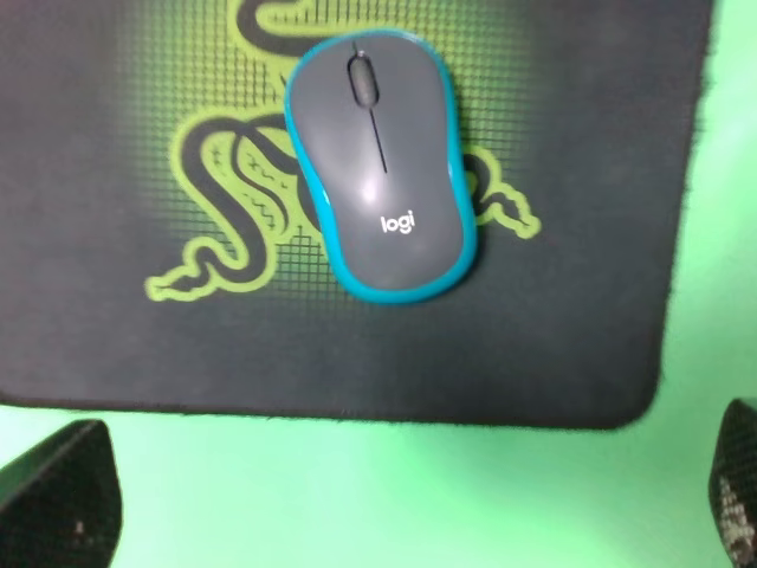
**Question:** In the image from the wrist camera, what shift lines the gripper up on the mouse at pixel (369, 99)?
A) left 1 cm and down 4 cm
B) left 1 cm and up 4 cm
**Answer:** B) left 1 cm and up 4 cm

